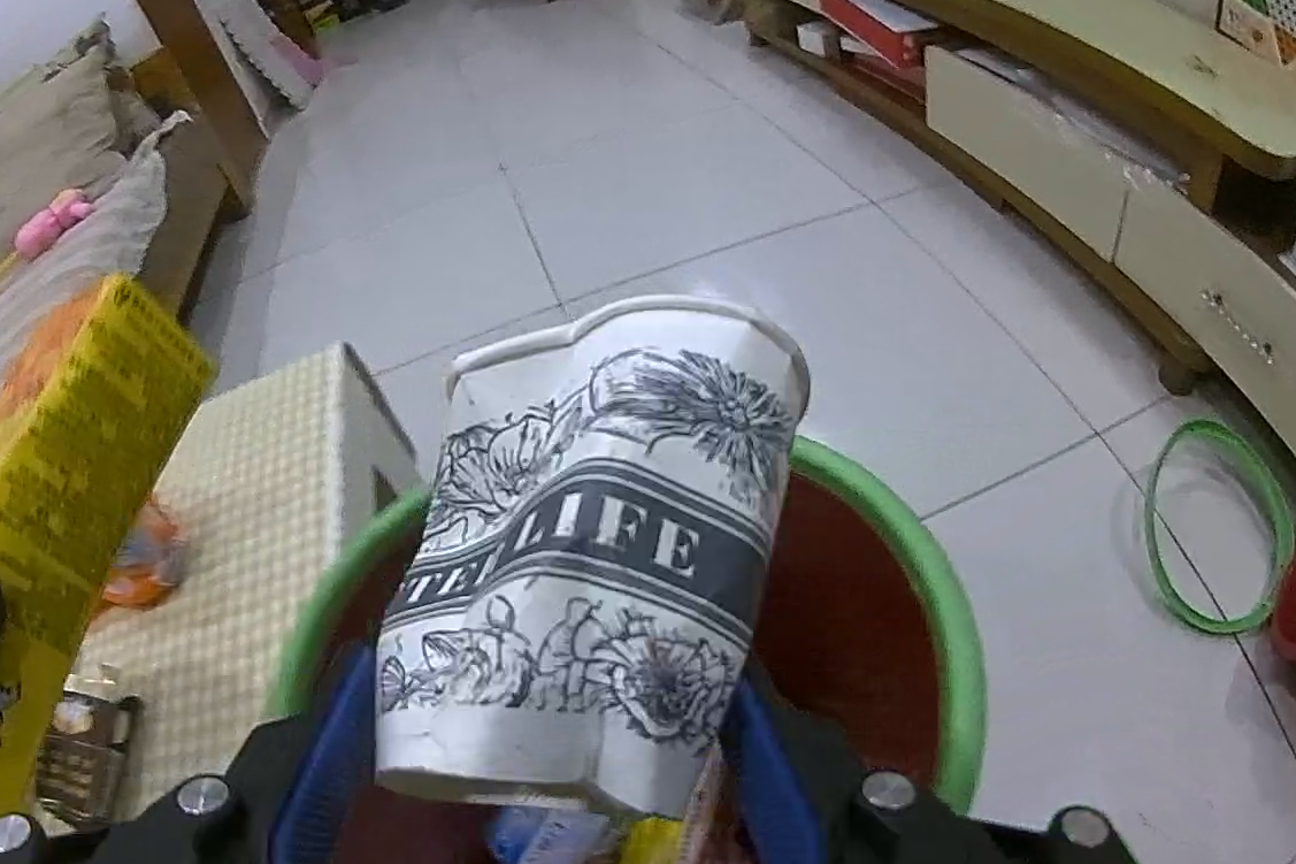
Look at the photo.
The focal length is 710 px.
Input: Estimate the crumpled paper cup near (598, 560)'s real width, not how big it looks in the image. I need it in metres. No need to be exact. Return JSON.
Output: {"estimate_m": 0.06}
Input: How far into the scene is the green-rimmed bin near (955, 606), counting from the camera in metres? No need to be exact. Return JSON.
Output: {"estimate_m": 0.19}
Input: How far do you reckon the green-rimmed bin near (955, 606) is from the crumpled paper cup near (598, 560) in metres? No need to be exact. Return JSON.
Output: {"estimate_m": 0.15}
